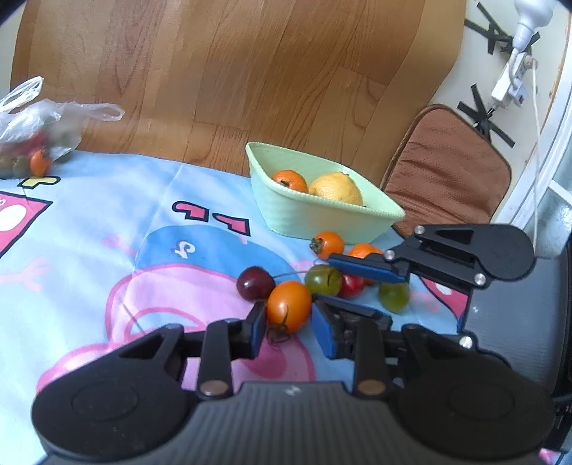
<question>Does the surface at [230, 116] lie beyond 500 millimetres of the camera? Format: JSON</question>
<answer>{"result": false}</answer>
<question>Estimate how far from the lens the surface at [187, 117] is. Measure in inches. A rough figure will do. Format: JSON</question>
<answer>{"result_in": 14}</answer>
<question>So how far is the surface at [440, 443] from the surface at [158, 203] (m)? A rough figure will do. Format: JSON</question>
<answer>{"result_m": 0.27}</answer>
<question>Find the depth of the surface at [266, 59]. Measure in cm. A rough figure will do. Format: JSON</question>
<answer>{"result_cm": 30}</answer>
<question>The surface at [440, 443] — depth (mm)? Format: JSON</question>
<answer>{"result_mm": 37}</answer>
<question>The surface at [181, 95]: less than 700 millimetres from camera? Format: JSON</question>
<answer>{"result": true}</answer>
